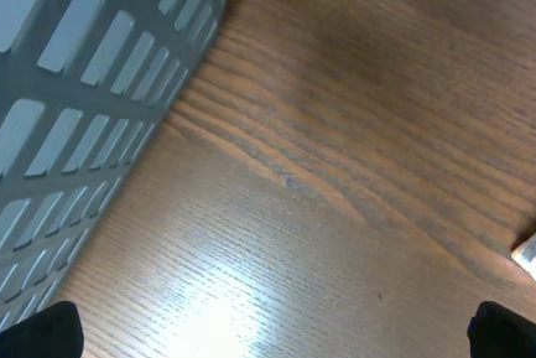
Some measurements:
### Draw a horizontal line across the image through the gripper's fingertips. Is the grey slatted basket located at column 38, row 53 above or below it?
above

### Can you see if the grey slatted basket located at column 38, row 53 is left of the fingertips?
yes

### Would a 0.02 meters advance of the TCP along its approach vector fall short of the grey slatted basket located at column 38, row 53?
yes

